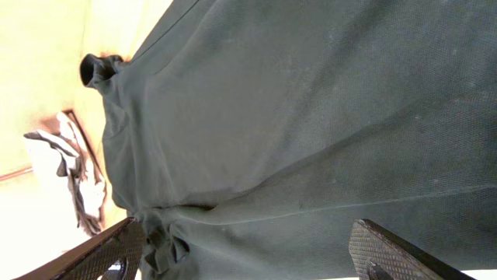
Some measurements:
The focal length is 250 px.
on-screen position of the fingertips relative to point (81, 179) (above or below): below
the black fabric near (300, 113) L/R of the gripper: right
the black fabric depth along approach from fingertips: 10.7 cm
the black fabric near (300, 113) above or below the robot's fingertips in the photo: above
